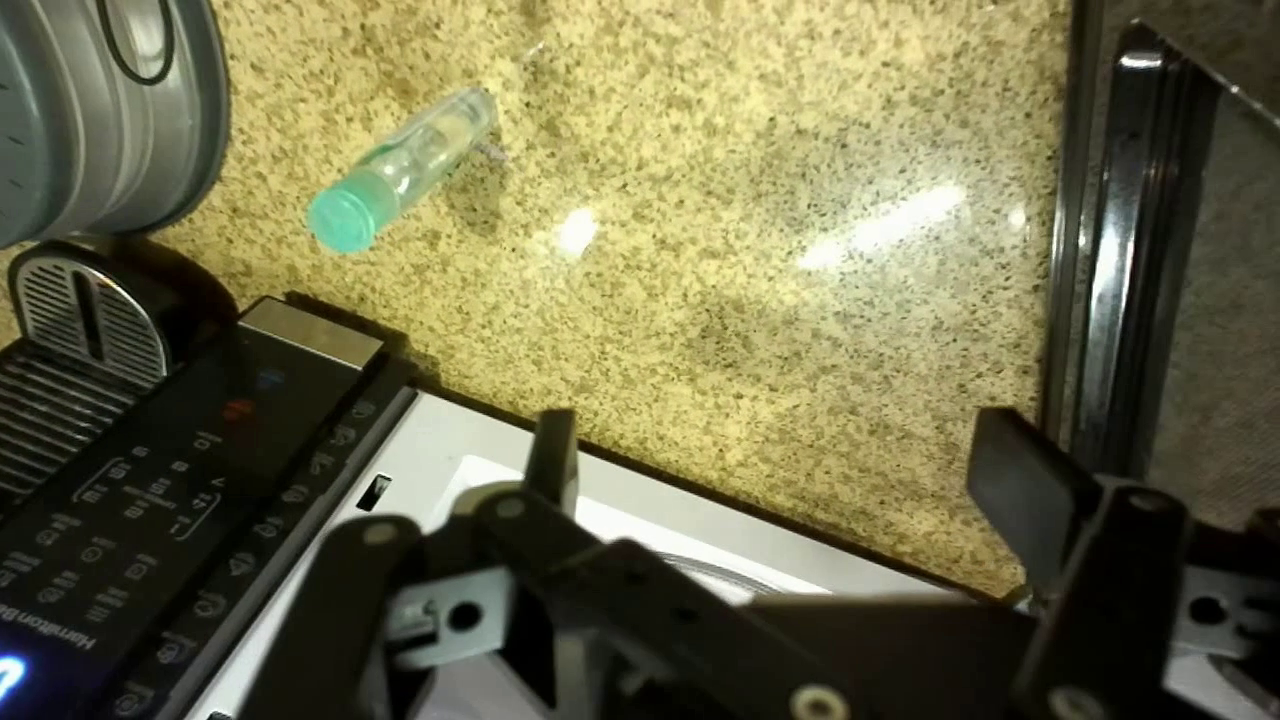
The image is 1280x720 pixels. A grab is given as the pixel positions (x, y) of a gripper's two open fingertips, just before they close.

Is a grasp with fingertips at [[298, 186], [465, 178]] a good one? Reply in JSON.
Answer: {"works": true}

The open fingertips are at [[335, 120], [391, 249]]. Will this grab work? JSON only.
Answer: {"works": true}

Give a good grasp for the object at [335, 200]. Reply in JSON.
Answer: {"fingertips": [[339, 135], [426, 233]]}

